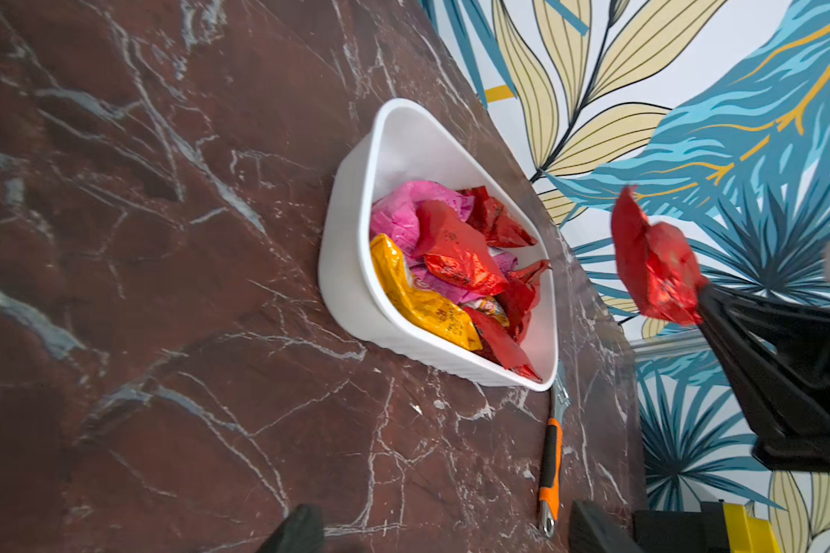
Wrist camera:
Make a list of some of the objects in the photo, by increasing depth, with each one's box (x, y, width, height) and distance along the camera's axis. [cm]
pink wrapped candy: [370, 181, 104, 76], 23.7 cm
yellow wrapped candy: [370, 234, 112, 117], 24.4 cm
white plastic container: [319, 99, 240, 292], 28.7 cm
yellow wrapped candy: [461, 296, 48, 33], 31.2 cm
pink wrapped candy: [409, 252, 108, 53], 35.2 cm

